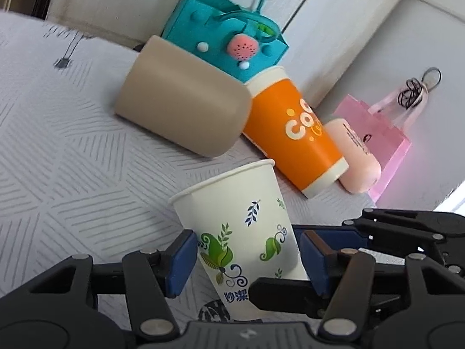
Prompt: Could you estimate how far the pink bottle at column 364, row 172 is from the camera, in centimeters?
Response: Somewhere near 39.5 centimeters.

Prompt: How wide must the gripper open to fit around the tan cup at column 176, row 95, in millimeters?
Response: It measures about 71 millimeters.

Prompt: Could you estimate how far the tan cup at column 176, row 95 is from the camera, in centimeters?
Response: It's about 23.3 centimeters away.

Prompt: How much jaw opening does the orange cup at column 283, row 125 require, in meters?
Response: Close to 0.068 meters.

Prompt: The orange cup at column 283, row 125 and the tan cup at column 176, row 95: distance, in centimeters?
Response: Roughly 12.3 centimeters.

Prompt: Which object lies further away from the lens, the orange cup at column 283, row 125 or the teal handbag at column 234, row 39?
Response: The teal handbag, it's more distant.

